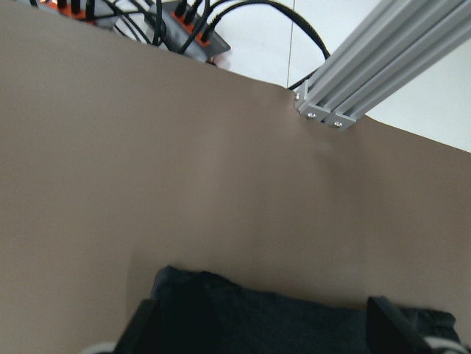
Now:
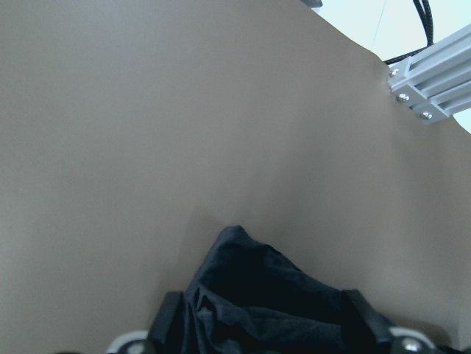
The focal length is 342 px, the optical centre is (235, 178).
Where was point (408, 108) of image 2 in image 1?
[320, 122]
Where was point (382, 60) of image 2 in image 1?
[286, 87]
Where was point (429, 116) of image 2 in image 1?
[340, 124]
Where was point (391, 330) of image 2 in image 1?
on the gripper
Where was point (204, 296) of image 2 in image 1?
out of view
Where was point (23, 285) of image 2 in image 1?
out of view
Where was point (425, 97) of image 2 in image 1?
[329, 111]
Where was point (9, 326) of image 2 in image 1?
out of view
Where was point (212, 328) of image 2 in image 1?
out of view
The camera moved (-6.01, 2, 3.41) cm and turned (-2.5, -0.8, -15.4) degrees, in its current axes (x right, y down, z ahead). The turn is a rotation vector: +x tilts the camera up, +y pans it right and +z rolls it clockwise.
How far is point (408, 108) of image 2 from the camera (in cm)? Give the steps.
Match in image 1: (320, 122)
Lens distortion: small
Without the rotation = (320, 122) rotated by (2.5, 0.8, 15.4) degrees = (340, 132)
Shift in x = 340 − 408 = -68 px
Pixels from centre = 340 − 235 = 105 px
Depth = (focal length × move right − pixels from centre × move ahead) / shift = (342 × (-6.01) − 105 × 3.41) / (-68) = (-2055.42 − 358.05) / (-68) = -2413.47 / (-68) = 35.5 cm
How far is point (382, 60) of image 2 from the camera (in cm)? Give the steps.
Match in image 1: (286, 87)
Lens distortion: small
Without the rotation = (286, 87) rotated by (2.5, 0.8, 15.4) degrees = (316, 89)
Shift in x = 316 − 382 = -66 px
Pixels from centre = 316 − 235 = 81 px
Depth = (focal length × move right − pixels from centre × move ahead) / shift = (342 × (-6.01) − 81 × 3.41) / (-66) = (-2055.42 − 276.21) / (-66) = -2331.63 / (-66) = 35.3 cm
